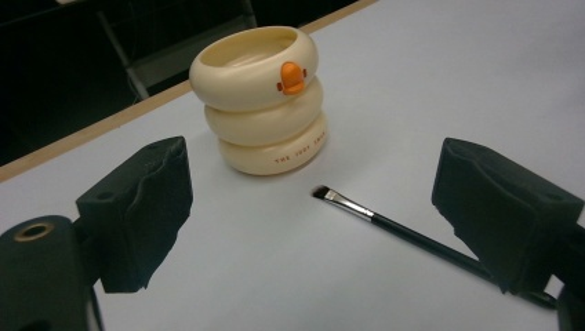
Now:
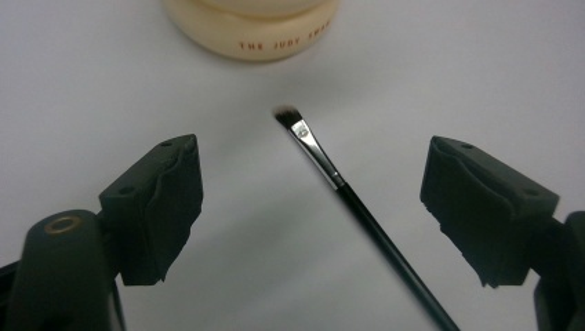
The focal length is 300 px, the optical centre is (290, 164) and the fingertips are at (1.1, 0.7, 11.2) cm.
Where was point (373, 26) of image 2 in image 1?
[357, 128]
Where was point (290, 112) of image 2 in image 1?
[321, 188]
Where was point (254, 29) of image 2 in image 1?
[281, 148]
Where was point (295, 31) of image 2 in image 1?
[306, 141]
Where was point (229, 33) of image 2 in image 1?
[267, 157]
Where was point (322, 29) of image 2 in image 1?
[321, 137]
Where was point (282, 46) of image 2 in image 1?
[300, 153]
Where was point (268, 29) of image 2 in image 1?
[288, 145]
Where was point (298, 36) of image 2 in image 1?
[308, 144]
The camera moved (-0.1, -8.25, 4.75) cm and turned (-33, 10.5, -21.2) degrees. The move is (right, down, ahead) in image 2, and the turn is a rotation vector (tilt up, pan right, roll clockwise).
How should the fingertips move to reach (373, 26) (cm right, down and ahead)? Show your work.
In image 1: (357, 128)
Lens distortion: small
Without the rotation = (357, 128) rotated by (33, -10.5, 21.2) degrees = (358, -50)
Parallax in y = -50 - 26 = -76 px
Pixels from centre = -50 - 164 = -214 px
Depth = (focal length × move down - pixels from centre × move ahead) / parallax = (300 × (-8.25) - (-214) × 4.75) / (-76) = (-2475 - (-1016.5)) / (-76) = -1458.5 / (-76) = 19.2 cm
Right of the camera = (x - centre x) × depth / focal length = (373 - 290) × 19.2 / 300 = 5.3 cm
Down from the camera = (y - centre y) × depth / focal length = (26 - 164) × 19.2 / 300 = -8.8 cm
Offset = (right, down, depth) - fingertips = (5.3, -8.8, 19.2) - (1.1, 0.7, 11.2) = (4.2, -9.5, 8.0) cm
Between the fingers? no
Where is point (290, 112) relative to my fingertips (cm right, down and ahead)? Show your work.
In image 1: (321, 188)
Lens distortion: small
Without the rotation = (321, 188) rotated by (33, -10.5, 21.2) degrees = (289, 6)
Parallax in y = 6 - 112 = -106 px
Pixels from centre = 6 - 164 = -158 px
Depth = (focal length × move down - pixels from centre × move ahead) / parallax = (300 × (-8.25) - (-158) × 4.75) / (-106) = (-2475 - (-750.5)) / (-106) = -1724.5 / (-106) = 16.3 cm
Right of the camera = (x - centre x) × depth / focal length = (290 - 290) × 16.3 / 300 = 0.0 cm
Down from the camera = (y - centre y) × depth / focal length = (112 - 164) × 16.3 / 300 = -2.8 cm
Offset = (right, down, depth) - fingertips = (0.0, -2.8, 16.3) - (1.1, 0.7, 11.2) = (-1.1, -3.5, 5.1) cm
Between the fingers? no
